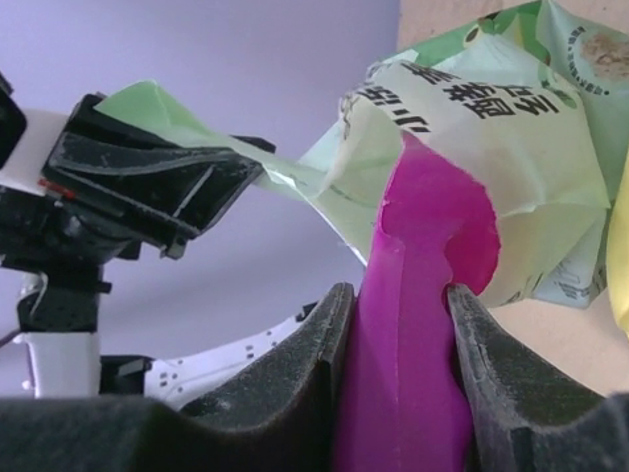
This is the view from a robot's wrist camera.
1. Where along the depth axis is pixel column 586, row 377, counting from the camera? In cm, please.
39.4
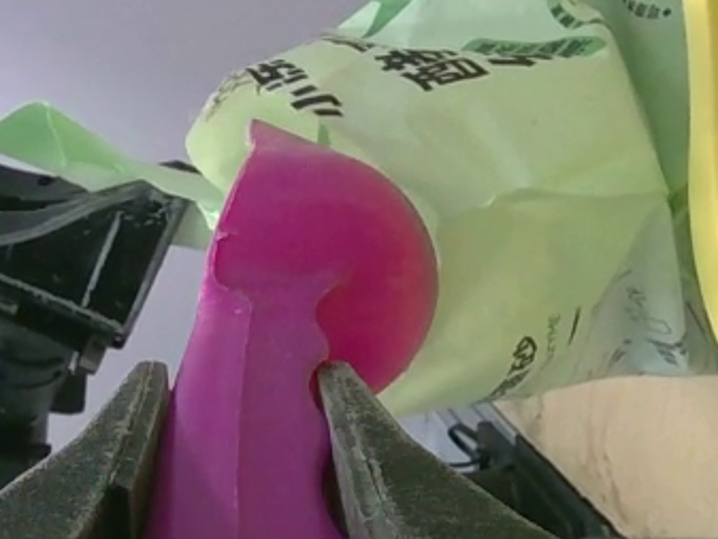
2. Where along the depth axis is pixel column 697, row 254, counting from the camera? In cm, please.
22.9
